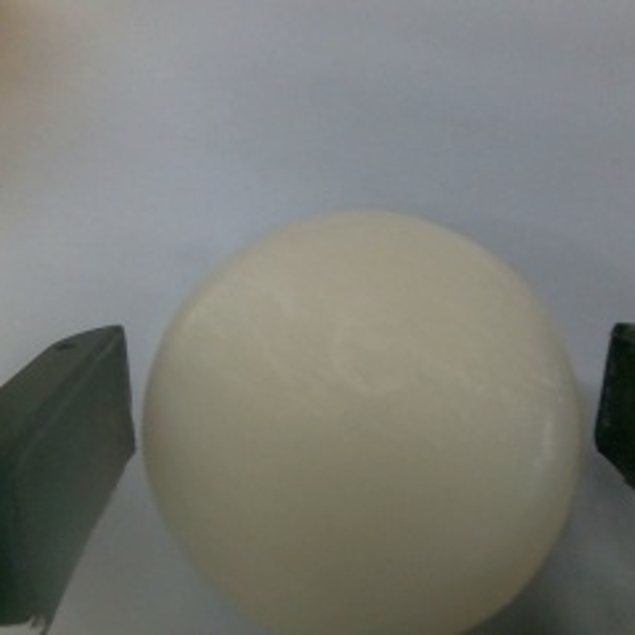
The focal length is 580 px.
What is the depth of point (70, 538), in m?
0.074
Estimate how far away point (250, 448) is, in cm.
8.2
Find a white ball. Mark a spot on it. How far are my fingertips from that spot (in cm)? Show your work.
Where the fingertips would meet: pixel (356, 350), depth ≈ 11.2 cm
White ball: pixel (363, 429), depth ≈ 8.1 cm
Ahead = object depth - fingertip depth = 8.1 - 11.2 = -3.1 cm
Right of the fingertips ≈ -0.1 cm
Down from the fingertips ≈ 0.9 cm
Straight-line distance = sqrt(ahead^2 + right^2 + down^2) = sqrt((-3.1)^2 + (-0.1)^2 + 0.9^2) = 3.2 cm
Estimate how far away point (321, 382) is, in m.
0.083
